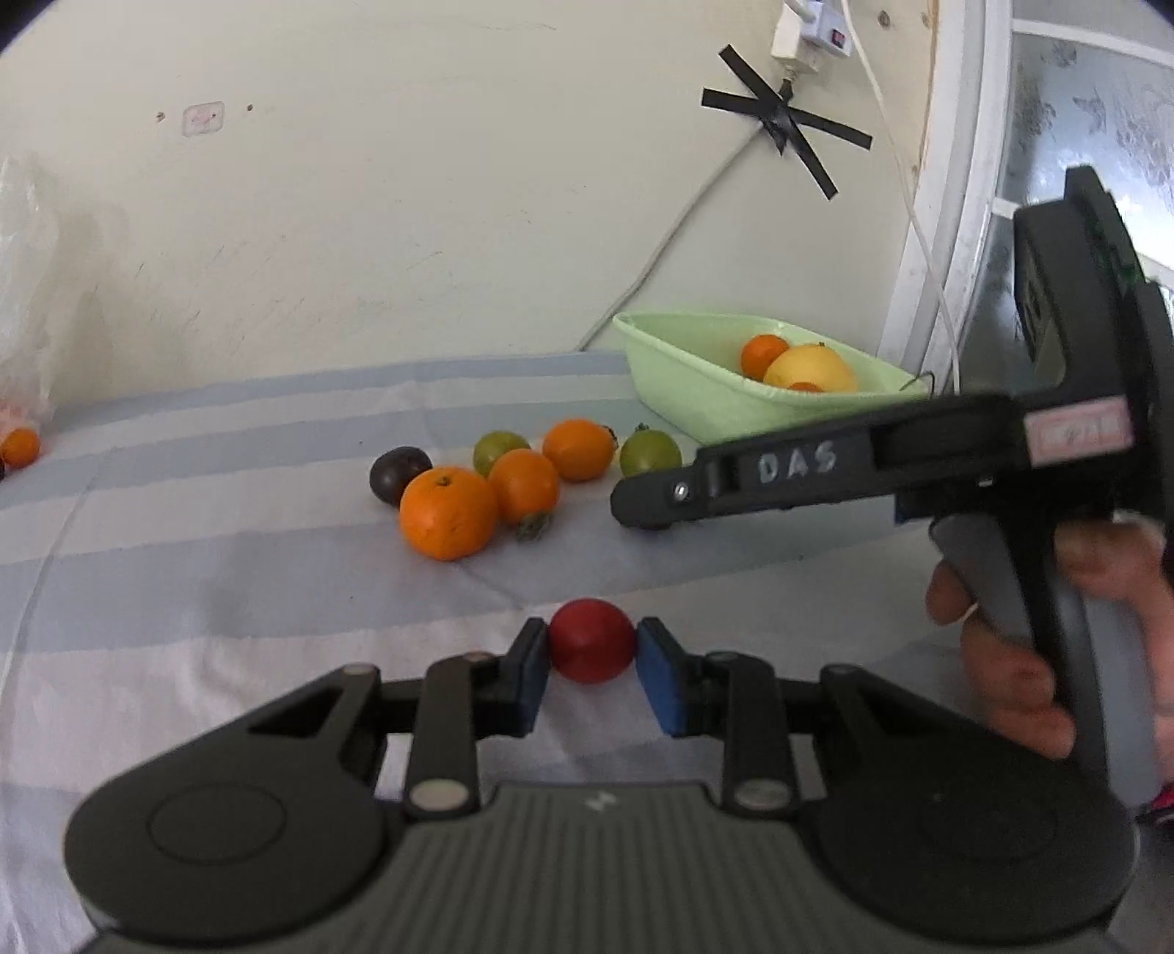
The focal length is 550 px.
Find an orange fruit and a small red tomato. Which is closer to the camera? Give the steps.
Orange fruit: pixel (580, 448), depth ≈ 24.7 cm
Small red tomato: pixel (593, 637), depth ≈ 14.1 cm
Depths: 14.1 < 24.7
Closer: small red tomato
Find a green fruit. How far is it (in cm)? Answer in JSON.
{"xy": [499, 442], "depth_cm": 23.9}
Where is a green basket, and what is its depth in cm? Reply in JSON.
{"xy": [682, 359], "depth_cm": 28.1}
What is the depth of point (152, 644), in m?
0.14
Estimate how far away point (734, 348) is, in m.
0.41
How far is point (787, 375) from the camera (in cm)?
30.3
